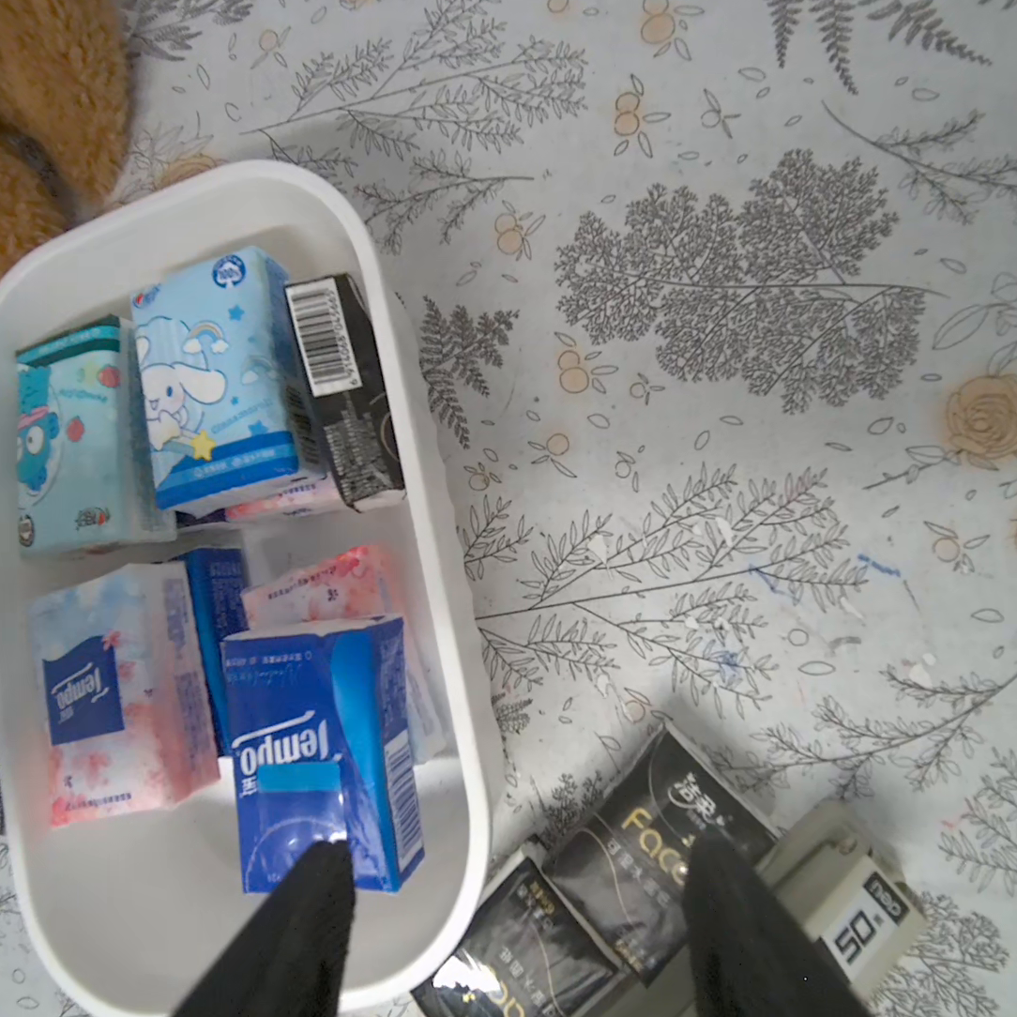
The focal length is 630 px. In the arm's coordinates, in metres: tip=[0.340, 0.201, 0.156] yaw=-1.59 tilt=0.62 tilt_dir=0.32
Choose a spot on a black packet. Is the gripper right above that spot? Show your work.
Black packet: at (617, 869)
Going straight down, the gripper lands at: (609, 713)
Offset right in the image: about 0.005 m
Offset up in the image: about -0.043 m
Image right, in the arm's axes = (cos(yaw), sin(yaw)) = (cos(-1.59), sin(-1.59)) = (-0.019, -1.000)
Image up, in the arm's axes = (-sin(yaw), cos(yaw)) = (1.000, -0.019)
Move = offset right * image right + offset up * image up = 0.005 * (-0.019, -1.000) + (-0.043) * (1.000, -0.019) = (-0.043, -0.004) m
New position = tip + move = (0.340, 0.201) + (-0.043, -0.004) = (0.297, 0.197) m
Distance to move = sqrt((-0.043)^2 + (-0.004)^2) = 0.043 m
Lined up (within 0.02 m)? 0.043 >= 0.02, so no
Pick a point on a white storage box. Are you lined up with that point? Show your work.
White storage box: at (136, 907)
Going straight down, the gripper lands at: (609, 713)
Offset right in the image: about -0.161 m
Offset up in the image: about -0.064 m
Image right, in the arm's axes = (cos(yaw), sin(yaw)) = (cos(-1.59), sin(-1.59)) = (-0.019, -1.000)
Image up, in the arm's axes = (-sin(yaw), cos(yaw)) = (1.000, -0.019)
Move = offset right * image right + offset up * image up = -0.161 * (-0.019, -1.000) + (-0.064) * (1.000, -0.019) = (-0.061, 0.162) m
New position = tip + move = (0.340, 0.201) + (-0.061, 0.162) = (0.279, 0.363) m
Distance to move = sqrt((-0.061)^2 + 0.162^2) = 0.173 m
Lined up (within 0.02 m)? 0.173 >= 0.02, so no
